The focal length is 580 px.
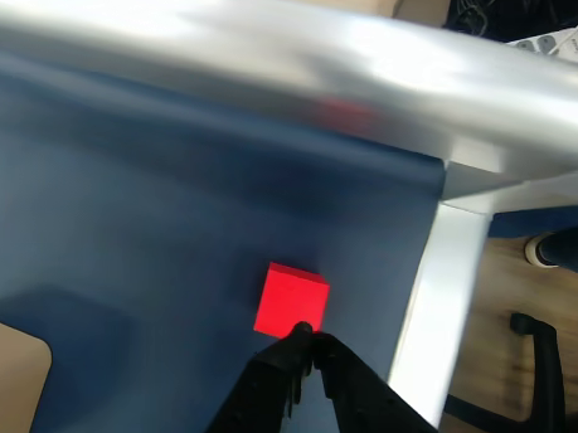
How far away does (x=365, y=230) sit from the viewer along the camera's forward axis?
20.3 cm

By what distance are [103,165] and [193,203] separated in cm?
3.6

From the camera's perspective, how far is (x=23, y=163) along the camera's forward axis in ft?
0.65

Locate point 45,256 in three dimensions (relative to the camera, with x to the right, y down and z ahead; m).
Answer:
(-0.090, 0.015, 0.200)

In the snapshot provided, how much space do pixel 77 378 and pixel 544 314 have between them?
0.98 meters

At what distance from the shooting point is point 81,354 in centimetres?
20.2

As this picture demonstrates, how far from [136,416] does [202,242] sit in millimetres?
73

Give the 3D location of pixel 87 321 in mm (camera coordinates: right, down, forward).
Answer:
(-74, 40, 202)

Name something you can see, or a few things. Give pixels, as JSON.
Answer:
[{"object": "cube", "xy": [291, 300]}]

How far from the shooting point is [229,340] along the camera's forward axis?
8.06 inches

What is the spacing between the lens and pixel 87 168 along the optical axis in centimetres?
20.0

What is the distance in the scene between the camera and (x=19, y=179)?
199 millimetres

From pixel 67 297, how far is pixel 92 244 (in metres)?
0.02

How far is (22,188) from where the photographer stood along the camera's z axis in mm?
199

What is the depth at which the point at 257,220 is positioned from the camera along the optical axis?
7.98 inches
